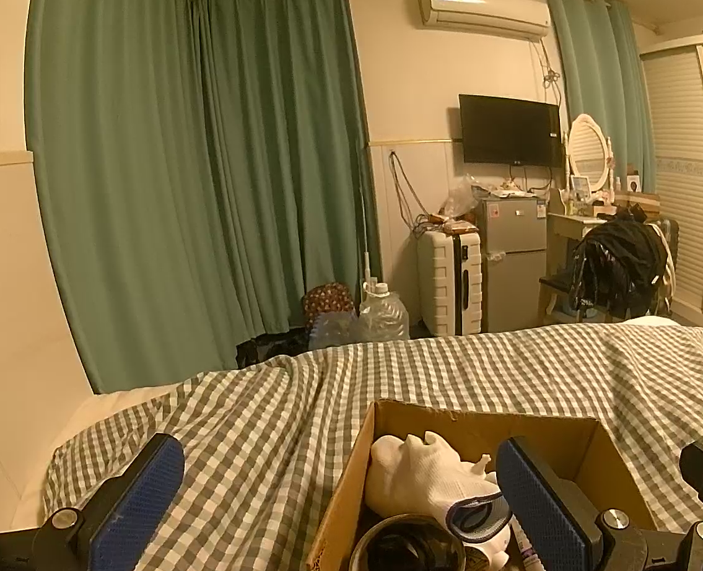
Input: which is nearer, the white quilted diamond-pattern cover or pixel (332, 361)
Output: I can't find the white quilted diamond-pattern cover in this picture.
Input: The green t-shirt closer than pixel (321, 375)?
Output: I can't tell, because I don't see any green t-shirt.
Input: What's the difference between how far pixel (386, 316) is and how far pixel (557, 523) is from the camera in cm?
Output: about 167.0 cm
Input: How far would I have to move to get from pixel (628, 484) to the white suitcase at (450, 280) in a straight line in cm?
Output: about 176.8 cm
